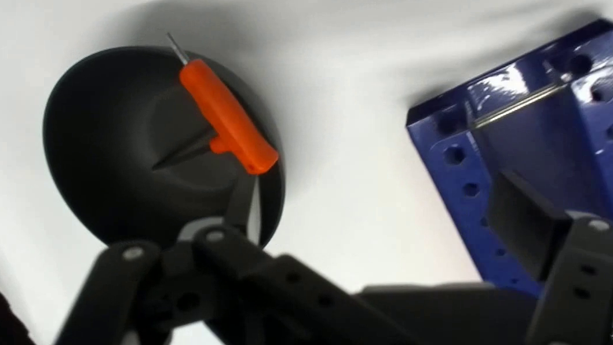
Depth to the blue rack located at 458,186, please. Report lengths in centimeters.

Roughly 26.5 cm.

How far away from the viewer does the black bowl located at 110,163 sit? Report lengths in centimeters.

Somewhere near 36.2 cm.

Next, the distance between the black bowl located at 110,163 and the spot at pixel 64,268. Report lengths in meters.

Best guess: 0.208 m.

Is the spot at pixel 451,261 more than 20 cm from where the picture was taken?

Yes

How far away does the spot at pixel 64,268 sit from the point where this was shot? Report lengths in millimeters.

Roughly 492 mm.

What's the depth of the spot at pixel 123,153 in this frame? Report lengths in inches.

I'd say 14.5 in.

